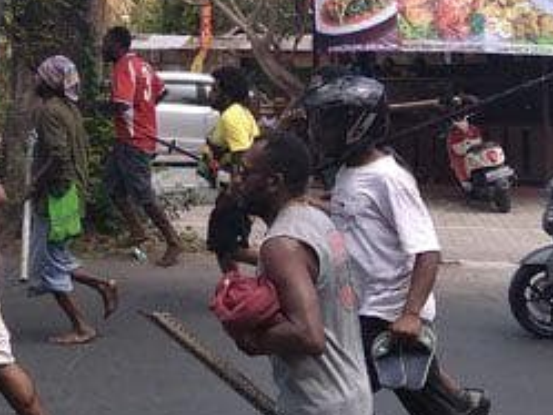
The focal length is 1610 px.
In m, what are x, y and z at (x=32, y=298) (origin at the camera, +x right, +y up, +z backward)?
(-1.65, -0.62, -10.80)

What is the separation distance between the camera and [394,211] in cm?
529

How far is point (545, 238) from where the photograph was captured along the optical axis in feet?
48.8

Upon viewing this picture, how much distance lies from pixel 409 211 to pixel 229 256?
1378 millimetres

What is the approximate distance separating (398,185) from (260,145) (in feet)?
3.80

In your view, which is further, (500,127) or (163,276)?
(500,127)

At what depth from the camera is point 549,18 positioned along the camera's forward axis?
17.3m

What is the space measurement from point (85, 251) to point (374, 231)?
314 inches

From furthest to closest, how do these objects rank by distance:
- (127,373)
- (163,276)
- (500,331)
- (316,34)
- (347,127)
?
(316,34)
(163,276)
(500,331)
(127,373)
(347,127)

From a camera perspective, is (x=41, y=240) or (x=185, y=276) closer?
(x=41, y=240)

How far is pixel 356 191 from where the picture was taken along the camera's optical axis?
17.5ft

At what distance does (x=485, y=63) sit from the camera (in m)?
20.3

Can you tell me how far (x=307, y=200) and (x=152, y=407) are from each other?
3.58 metres

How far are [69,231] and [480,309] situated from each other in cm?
327

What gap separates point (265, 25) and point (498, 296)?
54.1ft

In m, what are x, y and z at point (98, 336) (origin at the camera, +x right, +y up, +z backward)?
(-1.05, -0.76, -9.48)

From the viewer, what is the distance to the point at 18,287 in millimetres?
11286

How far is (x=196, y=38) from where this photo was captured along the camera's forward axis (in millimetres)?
32849

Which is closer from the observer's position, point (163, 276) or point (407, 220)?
point (407, 220)

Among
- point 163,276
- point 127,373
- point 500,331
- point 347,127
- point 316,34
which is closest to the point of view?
point 347,127

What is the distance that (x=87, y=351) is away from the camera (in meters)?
9.00

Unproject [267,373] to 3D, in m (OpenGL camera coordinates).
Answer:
(-0.05, -0.87, -8.44)

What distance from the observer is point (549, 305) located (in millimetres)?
9884
